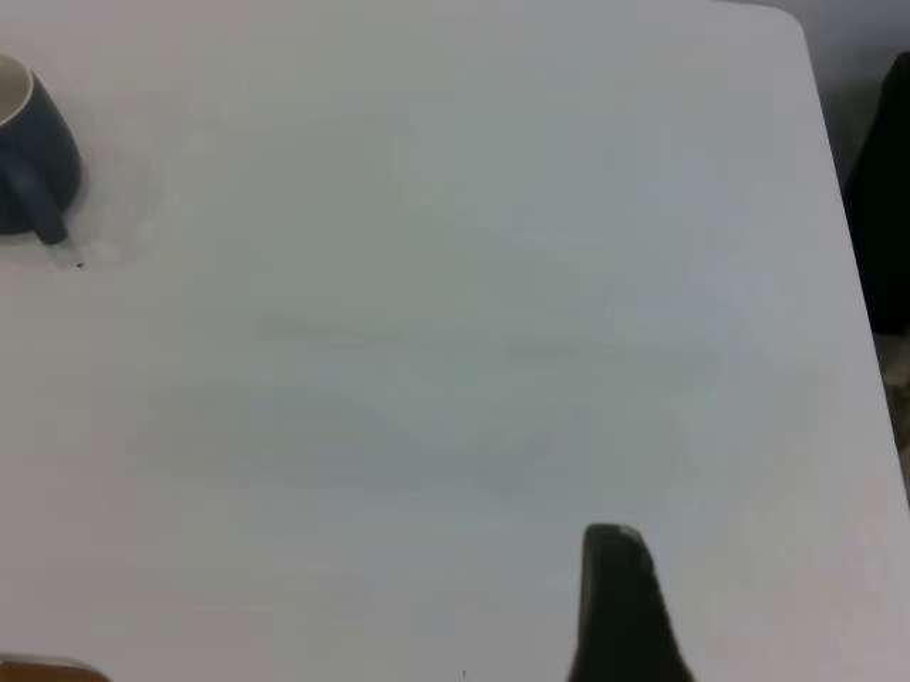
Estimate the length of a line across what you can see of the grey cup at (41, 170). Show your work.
Real size ≈ 9.3 cm
Endpoints: (41, 84), (41, 239)
Apparent size = 239 − 84 = 155 px
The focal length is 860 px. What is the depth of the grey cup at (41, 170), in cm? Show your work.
Distance = focal length × real size / apparent size = 860 × 9.3 / 155 = 51.6 cm
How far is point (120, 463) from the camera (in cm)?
48.3
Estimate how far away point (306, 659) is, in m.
0.436
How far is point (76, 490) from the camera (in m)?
0.474
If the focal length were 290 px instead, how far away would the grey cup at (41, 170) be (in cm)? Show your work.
Distance = focal length × real size / apparent size = 290 × 9.3 / 155 = 17.4 cm
